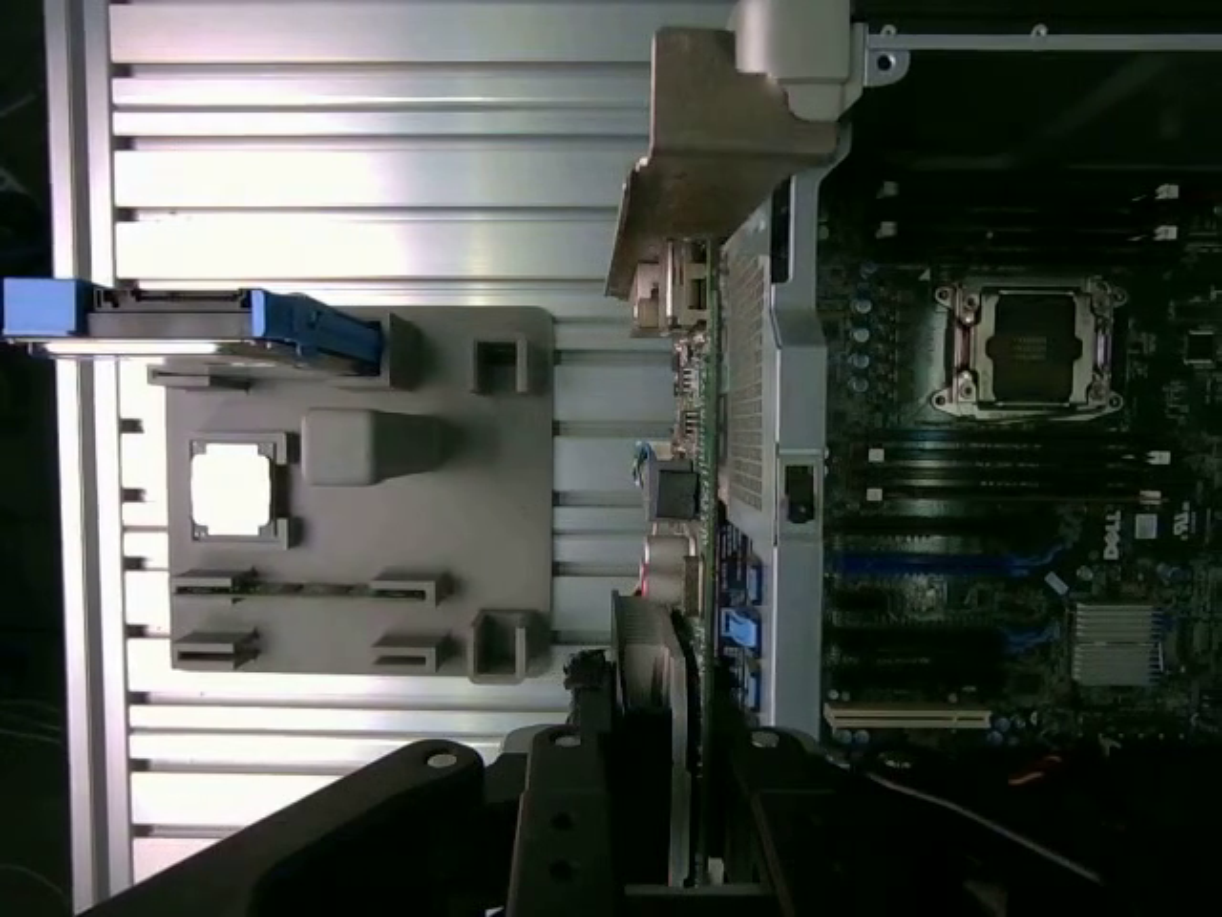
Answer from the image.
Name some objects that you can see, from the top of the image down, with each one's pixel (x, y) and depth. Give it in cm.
silver cpu chip: [1018, 348], 39.6 cm
silver cpu chip: [231, 484], 40.8 cm
black computer motherboard: [1024, 499], 40.1 cm

